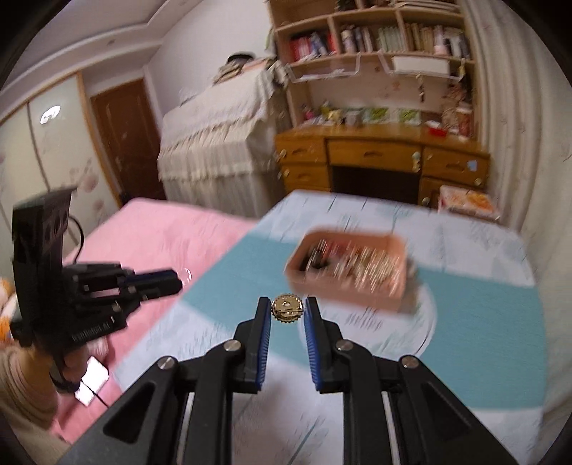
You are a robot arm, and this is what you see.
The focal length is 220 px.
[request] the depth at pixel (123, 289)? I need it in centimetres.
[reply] 14 cm
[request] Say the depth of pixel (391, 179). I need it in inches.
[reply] 47 in
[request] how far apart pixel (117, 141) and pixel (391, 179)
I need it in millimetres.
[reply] 3354 mm
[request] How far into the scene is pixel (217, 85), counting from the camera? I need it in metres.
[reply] 1.32 m
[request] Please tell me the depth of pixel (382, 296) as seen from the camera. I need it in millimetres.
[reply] 262 mm
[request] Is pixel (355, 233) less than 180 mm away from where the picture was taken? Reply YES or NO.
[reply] NO
